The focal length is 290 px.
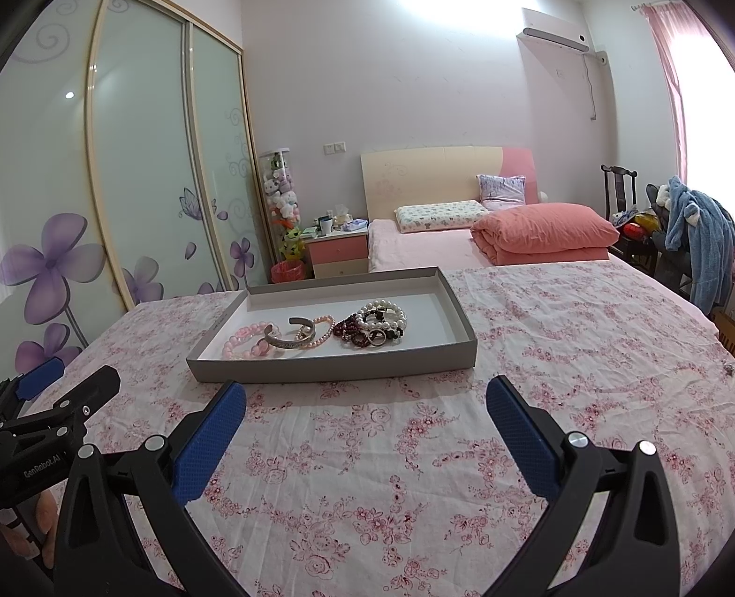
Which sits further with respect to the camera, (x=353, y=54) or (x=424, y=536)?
(x=353, y=54)

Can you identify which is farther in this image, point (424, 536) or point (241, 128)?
point (241, 128)

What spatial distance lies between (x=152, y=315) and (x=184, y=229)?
0.997 m

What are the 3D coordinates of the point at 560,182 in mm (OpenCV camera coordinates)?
(1802, -1080, 2097)

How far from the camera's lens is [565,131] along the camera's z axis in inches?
74.09

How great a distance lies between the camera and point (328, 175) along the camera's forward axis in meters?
2.189

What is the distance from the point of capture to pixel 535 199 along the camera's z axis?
2069 millimetres

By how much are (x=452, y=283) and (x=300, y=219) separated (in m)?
1.988

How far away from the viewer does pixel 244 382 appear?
29.4cm

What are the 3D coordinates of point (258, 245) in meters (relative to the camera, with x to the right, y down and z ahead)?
(-0.875, -0.424, 2.181)

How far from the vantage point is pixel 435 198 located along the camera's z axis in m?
2.171

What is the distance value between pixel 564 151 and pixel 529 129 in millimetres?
432

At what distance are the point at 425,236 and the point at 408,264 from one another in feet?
1.468

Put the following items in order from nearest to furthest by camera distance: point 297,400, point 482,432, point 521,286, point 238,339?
point 482,432 → point 297,400 → point 238,339 → point 521,286

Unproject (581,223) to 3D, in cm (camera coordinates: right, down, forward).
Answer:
(100.5, -35.0, 105.0)

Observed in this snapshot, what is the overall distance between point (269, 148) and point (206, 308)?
6.844 ft

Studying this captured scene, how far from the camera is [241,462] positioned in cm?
20.1

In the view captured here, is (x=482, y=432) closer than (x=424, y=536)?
No

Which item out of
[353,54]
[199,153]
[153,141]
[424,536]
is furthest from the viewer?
[353,54]

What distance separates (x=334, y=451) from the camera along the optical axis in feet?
0.692

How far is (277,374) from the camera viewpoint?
0.284 meters

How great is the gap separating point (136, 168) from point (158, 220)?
0.931ft

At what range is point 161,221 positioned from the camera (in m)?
1.089
